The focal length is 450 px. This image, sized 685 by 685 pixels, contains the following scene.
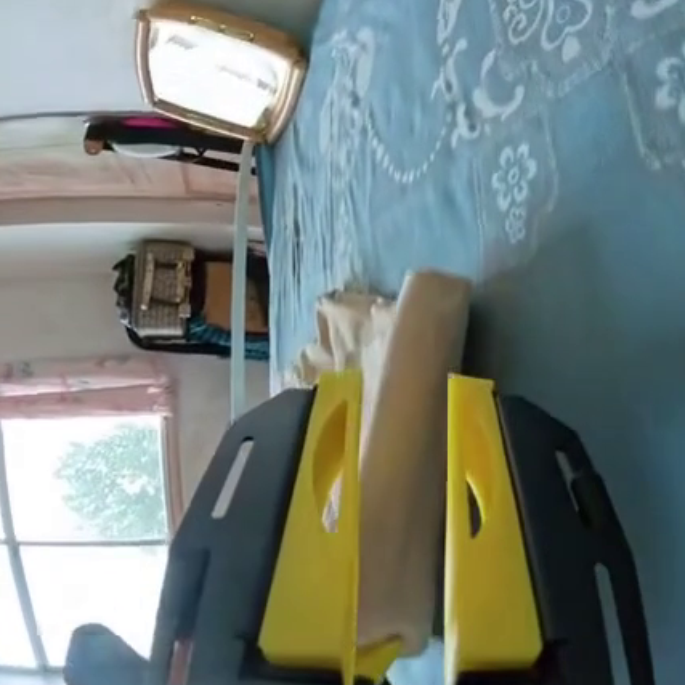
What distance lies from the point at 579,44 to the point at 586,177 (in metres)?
0.097

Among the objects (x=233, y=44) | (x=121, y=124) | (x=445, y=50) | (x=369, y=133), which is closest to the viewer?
(x=445, y=50)

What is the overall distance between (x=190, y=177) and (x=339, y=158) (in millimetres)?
1952

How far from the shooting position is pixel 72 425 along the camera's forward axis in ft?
13.081

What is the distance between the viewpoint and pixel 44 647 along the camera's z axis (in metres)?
3.837

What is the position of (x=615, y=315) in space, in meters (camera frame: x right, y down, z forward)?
(0.143, -0.017, 0.212)

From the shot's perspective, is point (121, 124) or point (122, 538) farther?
point (122, 538)

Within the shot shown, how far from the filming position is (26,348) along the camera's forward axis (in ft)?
12.303

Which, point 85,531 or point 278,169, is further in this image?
point 85,531

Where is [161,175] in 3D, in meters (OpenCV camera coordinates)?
(-1.024, -0.933, 2.376)

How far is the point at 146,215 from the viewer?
9.178ft

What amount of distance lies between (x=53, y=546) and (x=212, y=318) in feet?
10.223

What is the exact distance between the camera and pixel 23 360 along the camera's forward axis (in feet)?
12.279

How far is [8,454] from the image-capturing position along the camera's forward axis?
384.7 centimetres

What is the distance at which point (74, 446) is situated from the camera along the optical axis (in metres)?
4.000

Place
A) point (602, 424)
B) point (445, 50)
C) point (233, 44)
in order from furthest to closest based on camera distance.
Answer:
point (233, 44) → point (445, 50) → point (602, 424)

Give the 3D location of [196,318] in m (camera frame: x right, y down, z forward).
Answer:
(-1.086, -0.186, 3.298)

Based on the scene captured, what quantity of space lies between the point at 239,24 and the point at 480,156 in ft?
3.332

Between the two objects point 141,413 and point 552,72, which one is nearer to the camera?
point 552,72

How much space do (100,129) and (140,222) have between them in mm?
1272

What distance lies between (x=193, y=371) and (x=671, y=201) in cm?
424.6

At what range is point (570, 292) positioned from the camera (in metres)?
0.246

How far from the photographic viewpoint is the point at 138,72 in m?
1.189
